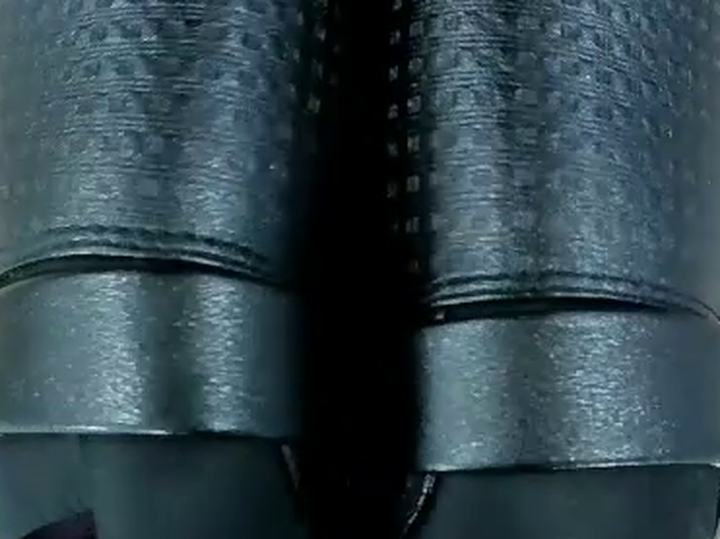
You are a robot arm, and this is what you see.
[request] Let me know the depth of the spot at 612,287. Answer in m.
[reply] Approximately 0.090 m.
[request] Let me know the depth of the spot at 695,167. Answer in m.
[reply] Approximately 0.096 m.
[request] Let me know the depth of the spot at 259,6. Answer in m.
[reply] Approximately 0.092 m.
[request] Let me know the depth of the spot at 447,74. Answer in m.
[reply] Approximately 0.095 m.
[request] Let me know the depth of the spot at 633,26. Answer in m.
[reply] Approximately 0.093 m.
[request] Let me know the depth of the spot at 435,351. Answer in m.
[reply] Approximately 0.091 m.
